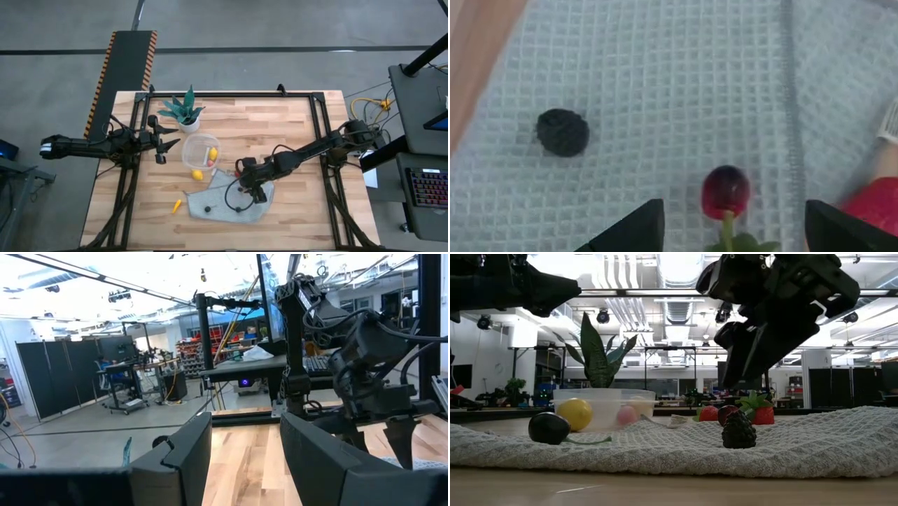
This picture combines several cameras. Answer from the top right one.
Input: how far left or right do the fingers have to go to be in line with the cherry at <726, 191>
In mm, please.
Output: Left: 5 mm
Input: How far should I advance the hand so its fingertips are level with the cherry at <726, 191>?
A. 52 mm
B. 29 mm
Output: B.
